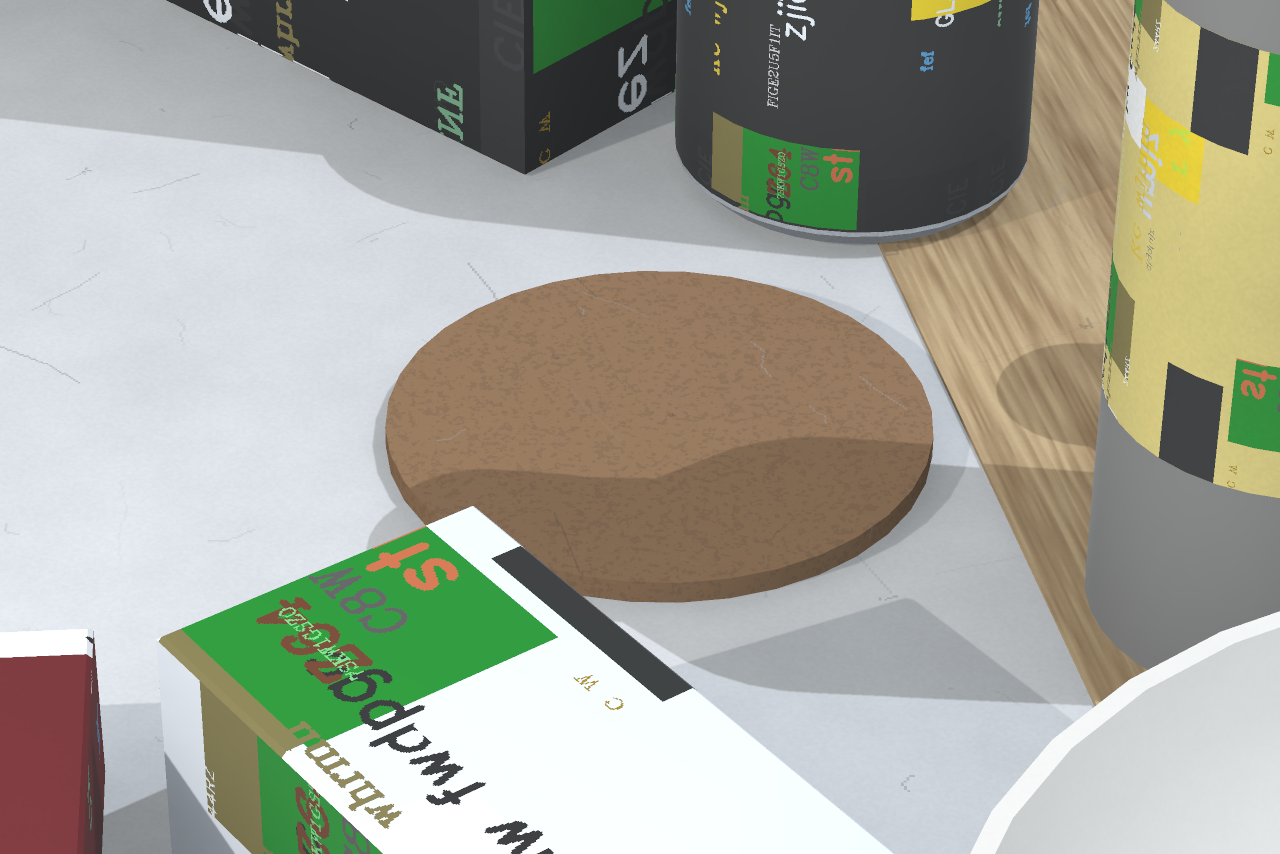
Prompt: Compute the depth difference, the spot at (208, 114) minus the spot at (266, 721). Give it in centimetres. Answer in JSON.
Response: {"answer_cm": 21.9}

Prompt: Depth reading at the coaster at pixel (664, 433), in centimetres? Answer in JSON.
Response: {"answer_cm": 70.7}

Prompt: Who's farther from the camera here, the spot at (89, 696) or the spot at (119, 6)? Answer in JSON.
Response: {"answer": "spot at (119, 6)"}

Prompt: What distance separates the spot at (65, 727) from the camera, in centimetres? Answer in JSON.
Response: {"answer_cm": 60.1}

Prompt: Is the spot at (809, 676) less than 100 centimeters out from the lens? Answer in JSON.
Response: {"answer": true}

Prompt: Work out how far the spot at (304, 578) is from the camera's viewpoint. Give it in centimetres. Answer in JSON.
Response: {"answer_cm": 60.8}

